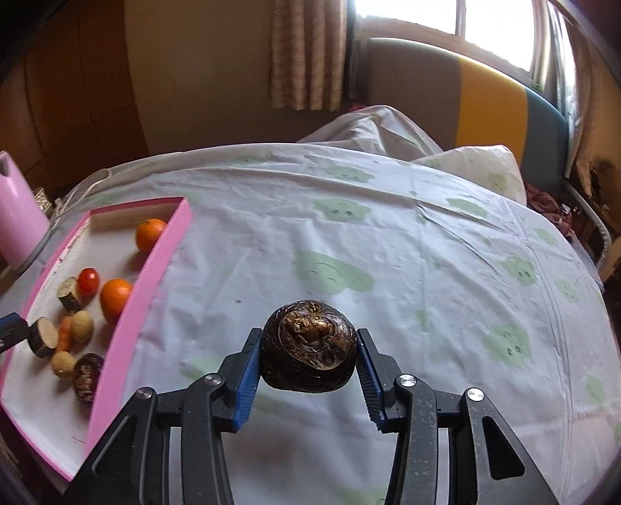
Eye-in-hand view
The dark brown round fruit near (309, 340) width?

4.3 cm

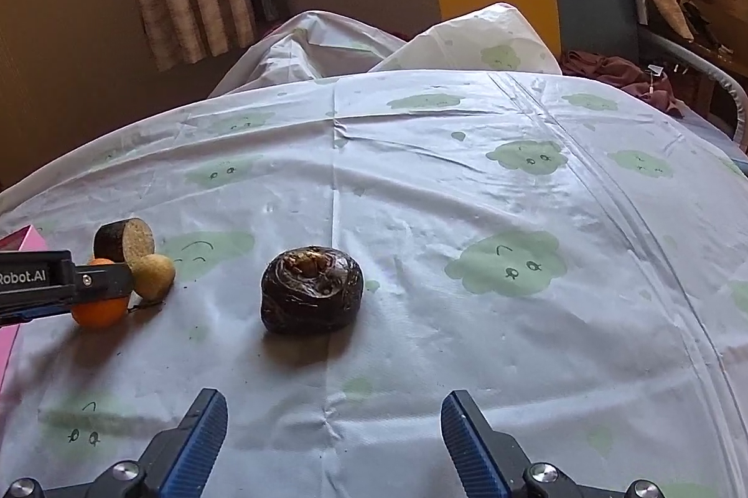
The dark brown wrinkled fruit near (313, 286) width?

4.4 cm

